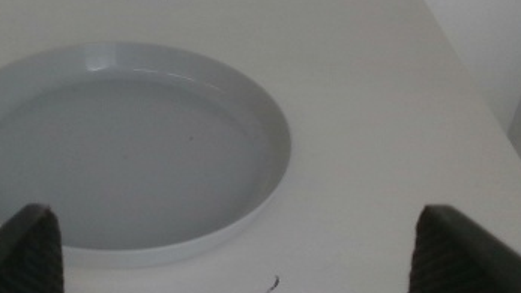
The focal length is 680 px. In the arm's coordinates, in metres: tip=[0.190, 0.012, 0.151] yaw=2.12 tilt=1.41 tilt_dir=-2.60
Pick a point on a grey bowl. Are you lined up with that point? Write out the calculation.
Grey bowl: at (117, 143)
Where the gripper would land if lowered straight down: below the image
Error right in the image ≈ -0.048 m
Error up in the image ≈ 0.233 m
Image right, in the arm's axes = (cos(yaw), sin(yaw)) = (cos(2.12), sin(2.12)) = (-0.522, 0.853)
Image up, in the arm's axes = (-sin(yaw), cos(yaw)) = (-0.853, -0.522)
Move = error right * image right + error up * image up = -0.048 * (-0.522, 0.853) + 0.233 * (-0.853, -0.522) = (-0.174, -0.163) m
New position = tip + move = (0.190, 0.012) + (-0.174, -0.163) = (0.016, -0.151) m
Distance to move = sqrt((-0.174)^2 + (-0.163)^2) = 0.238 m
Lined up (within 0.02 m)? 0.238 >= 0.02, so no
